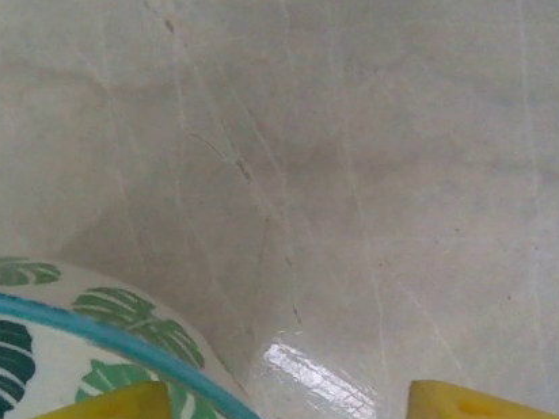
Please estimate how far pixel (485, 369) lies from pixel (384, 323). In centimeters, please. Digits only.
3.0
Please give distance of pixel (345, 366) from pixel (456, 267). In centimeters, please. Digits only.
3.7
Which one is more distant from the lens: pixel (122, 156) or pixel (485, 369)?
pixel (485, 369)
Measure how far pixel (459, 58) and pixel (122, 156) are from each other. In centimeters, please. Digits only.
6.9
Under 7 cm from the camera, pixel (544, 270)?
No
Distance of pixel (345, 366) from the lens (centimeters)? Digits only.
13.1
Let me know the depth of pixel (459, 58). In centimeters, please. Digits only.
10.1
